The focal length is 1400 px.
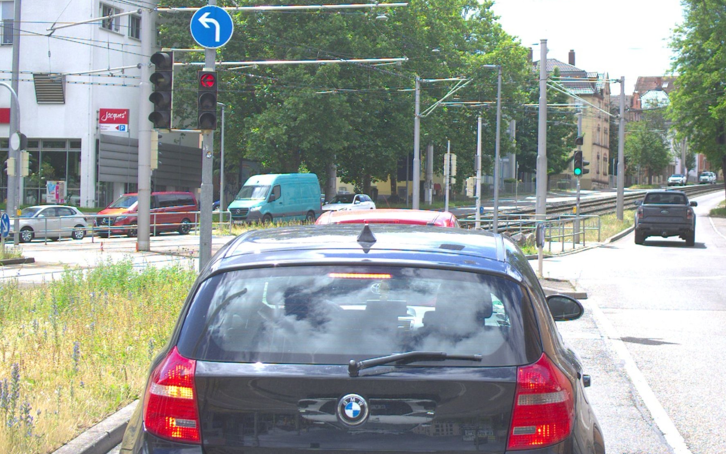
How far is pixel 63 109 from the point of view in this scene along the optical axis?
6915 cm

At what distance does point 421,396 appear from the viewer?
14.4ft

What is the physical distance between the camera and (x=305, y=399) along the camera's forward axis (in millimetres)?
4406

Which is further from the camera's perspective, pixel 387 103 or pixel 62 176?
pixel 387 103

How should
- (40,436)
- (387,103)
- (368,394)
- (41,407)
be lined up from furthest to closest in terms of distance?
(387,103), (41,407), (40,436), (368,394)

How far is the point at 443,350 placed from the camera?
501cm

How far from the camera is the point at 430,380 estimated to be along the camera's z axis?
168 inches

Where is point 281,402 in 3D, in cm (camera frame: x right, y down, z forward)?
(-26, 55, 443)

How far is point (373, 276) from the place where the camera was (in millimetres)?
4759

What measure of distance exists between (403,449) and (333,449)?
8.8 inches

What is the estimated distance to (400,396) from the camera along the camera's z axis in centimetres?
434

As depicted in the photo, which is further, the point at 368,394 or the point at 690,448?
the point at 690,448

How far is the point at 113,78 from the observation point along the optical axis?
69157mm

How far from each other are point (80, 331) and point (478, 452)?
9.08 meters

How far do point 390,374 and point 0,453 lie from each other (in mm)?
3696

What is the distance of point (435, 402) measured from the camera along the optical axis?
4434 mm

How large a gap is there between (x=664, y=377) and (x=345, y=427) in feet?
28.9

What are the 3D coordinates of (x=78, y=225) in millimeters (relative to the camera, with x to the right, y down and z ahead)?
(-11322, -38, 55784)

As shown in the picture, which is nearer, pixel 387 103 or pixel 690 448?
pixel 690 448

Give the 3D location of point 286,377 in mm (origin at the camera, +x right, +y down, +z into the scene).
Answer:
(-244, 478, 4482)

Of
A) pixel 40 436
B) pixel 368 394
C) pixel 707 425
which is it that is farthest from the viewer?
pixel 707 425

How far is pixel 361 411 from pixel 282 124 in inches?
2635

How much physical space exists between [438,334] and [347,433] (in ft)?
2.46
